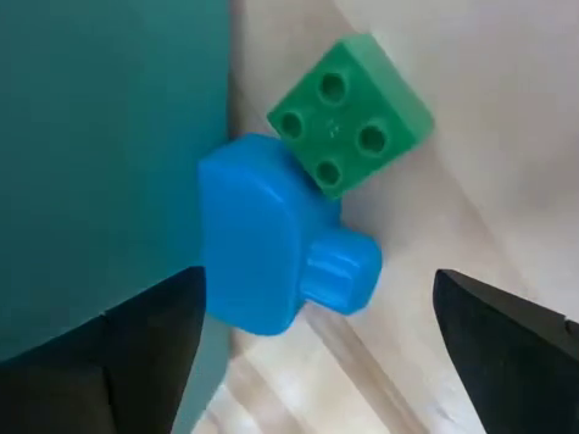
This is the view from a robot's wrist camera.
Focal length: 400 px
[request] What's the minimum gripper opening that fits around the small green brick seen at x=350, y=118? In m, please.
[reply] 0.035 m.
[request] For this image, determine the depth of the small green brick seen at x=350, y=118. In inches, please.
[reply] 4.0 in.
